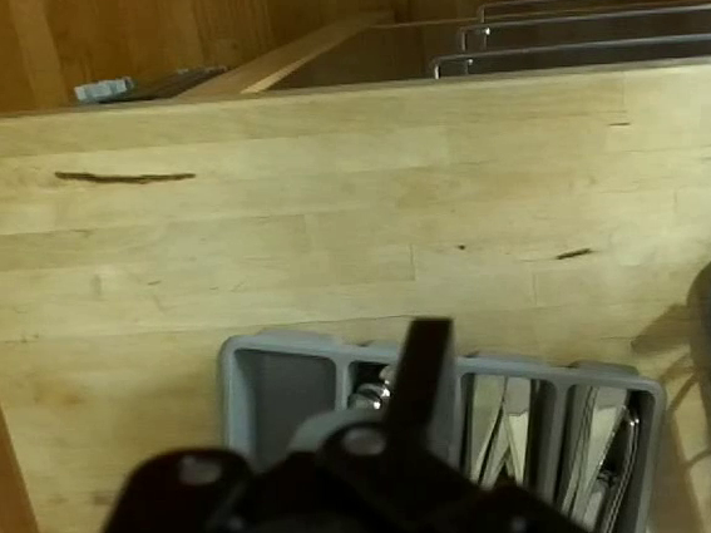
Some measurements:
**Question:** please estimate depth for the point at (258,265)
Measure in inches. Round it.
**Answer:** 23 in

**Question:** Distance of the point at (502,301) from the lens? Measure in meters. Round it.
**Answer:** 0.55 m

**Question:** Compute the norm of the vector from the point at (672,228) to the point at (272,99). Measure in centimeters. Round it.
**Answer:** 24 cm

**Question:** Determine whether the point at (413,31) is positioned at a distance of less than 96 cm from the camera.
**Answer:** no

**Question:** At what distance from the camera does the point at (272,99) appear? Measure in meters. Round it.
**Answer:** 0.54 m

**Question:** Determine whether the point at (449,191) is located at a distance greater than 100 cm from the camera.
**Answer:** no

